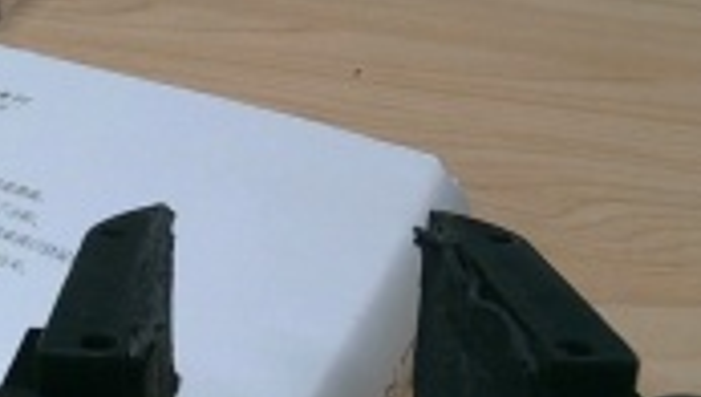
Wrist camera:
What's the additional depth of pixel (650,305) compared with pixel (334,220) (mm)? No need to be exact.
approx. 41 mm
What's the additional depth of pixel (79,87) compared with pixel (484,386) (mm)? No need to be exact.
approx. 130 mm
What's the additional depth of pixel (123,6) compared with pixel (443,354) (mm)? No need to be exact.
approx. 238 mm
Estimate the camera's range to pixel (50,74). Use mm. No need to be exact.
approx. 219 mm
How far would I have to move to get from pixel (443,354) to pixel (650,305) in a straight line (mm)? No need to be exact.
approx. 140 mm
